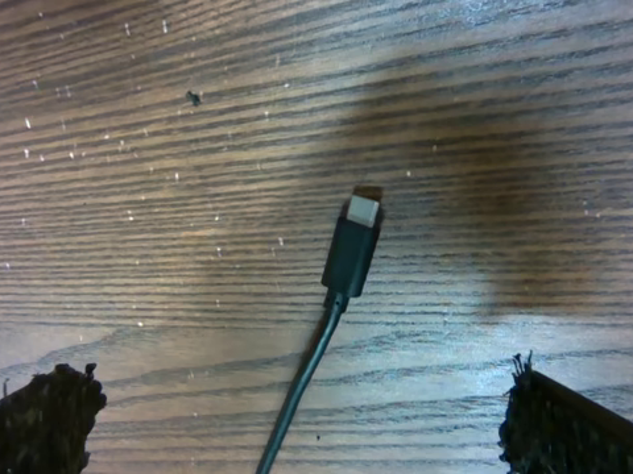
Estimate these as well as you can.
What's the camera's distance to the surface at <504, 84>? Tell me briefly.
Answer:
The estimated depth of the surface at <504, 84> from the camera is 4.0 in.
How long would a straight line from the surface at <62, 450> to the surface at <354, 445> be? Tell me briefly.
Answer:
distance from the surface at <62, 450> to the surface at <354, 445> is roughly 3.7 in
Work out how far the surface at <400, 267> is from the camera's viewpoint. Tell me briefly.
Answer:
The depth of the surface at <400, 267> is 4.8 in.
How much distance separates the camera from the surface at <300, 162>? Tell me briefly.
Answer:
The distance from the camera to the surface at <300, 162> is 4.8 in.
